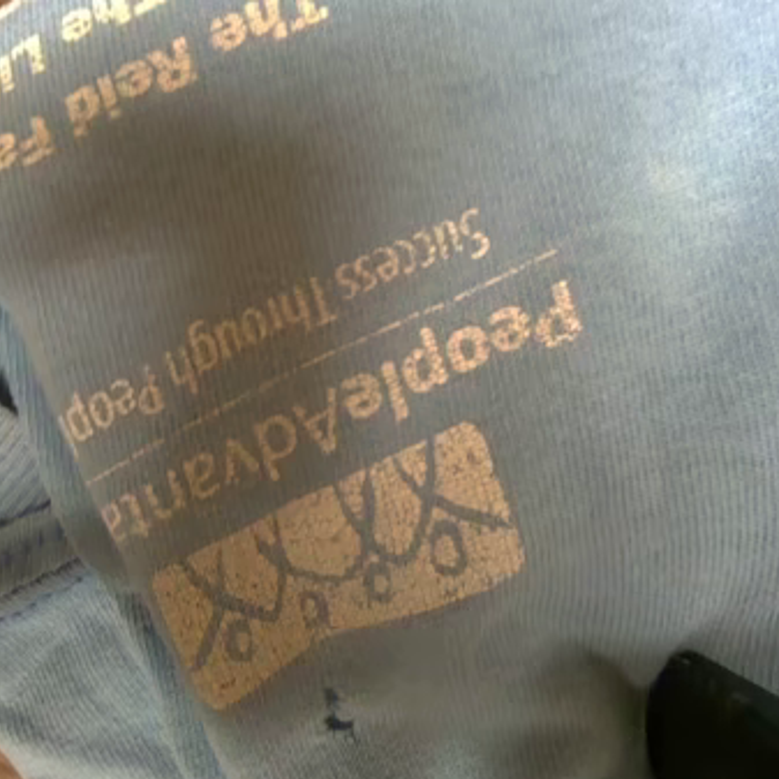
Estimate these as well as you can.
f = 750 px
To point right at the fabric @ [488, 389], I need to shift 2.2 centimetres to the right and 3.9 centimetres up.
